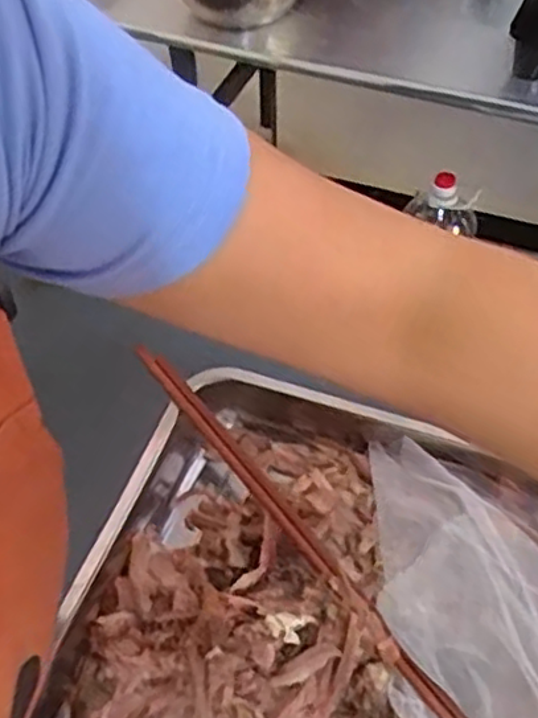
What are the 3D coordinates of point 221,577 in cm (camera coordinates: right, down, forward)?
(-3.4, 15.4, 55.7)

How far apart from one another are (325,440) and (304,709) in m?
0.20

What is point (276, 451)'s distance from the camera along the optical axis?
62.2 cm

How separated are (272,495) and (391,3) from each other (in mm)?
1045

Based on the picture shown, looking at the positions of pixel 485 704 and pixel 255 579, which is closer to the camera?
pixel 485 704

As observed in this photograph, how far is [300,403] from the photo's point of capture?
626 millimetres

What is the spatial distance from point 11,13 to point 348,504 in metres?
0.43

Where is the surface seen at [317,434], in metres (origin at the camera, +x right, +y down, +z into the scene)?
(0.039, 0.060, 0.622)

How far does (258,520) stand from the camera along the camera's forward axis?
57.4cm

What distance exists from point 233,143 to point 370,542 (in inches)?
13.72

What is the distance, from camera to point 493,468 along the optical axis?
0.58 metres

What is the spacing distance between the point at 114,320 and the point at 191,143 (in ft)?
1.76

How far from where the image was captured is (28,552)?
294 millimetres

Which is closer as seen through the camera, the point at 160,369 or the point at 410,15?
the point at 160,369

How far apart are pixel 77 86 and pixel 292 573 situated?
0.39 metres

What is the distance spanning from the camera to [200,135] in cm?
25.9

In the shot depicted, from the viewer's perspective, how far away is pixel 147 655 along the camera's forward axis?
20.25 inches

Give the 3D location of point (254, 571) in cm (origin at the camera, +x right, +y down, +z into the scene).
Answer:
(-1.0, 14.8, 54.9)

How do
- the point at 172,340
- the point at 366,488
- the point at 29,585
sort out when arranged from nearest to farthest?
the point at 29,585 → the point at 366,488 → the point at 172,340

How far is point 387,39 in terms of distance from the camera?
1.29m

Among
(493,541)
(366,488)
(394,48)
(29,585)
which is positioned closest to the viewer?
(29,585)

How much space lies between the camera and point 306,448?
62.2 cm

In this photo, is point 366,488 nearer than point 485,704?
No
